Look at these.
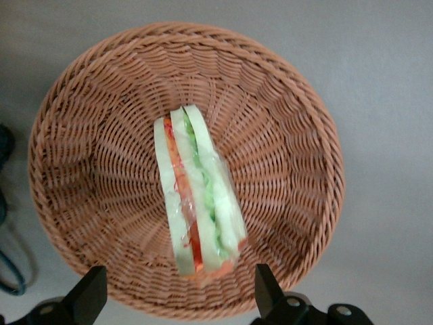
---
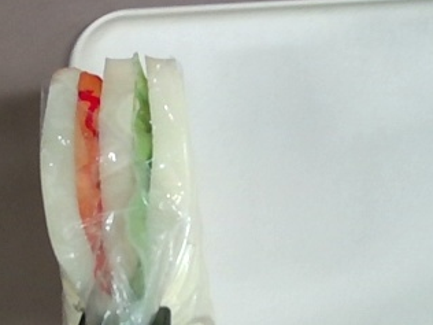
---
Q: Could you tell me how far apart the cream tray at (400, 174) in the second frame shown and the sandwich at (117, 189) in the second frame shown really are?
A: 0.273 m
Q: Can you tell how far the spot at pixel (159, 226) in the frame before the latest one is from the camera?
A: 0.298 m
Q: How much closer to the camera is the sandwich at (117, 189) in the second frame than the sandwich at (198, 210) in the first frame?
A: 0.036 m
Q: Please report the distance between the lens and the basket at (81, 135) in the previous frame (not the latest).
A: 0.263 m
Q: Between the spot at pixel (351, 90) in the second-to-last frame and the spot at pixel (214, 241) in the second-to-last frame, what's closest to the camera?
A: The spot at pixel (214, 241) in the second-to-last frame
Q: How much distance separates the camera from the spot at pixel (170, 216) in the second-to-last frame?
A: 0.193 m
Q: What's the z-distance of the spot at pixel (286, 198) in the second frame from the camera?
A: 0.359 m
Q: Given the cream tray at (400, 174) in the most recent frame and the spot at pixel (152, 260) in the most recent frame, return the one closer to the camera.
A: The spot at pixel (152, 260) in the most recent frame
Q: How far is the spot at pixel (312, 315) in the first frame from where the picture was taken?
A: 0.100 m
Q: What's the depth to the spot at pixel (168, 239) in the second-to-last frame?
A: 0.302 m
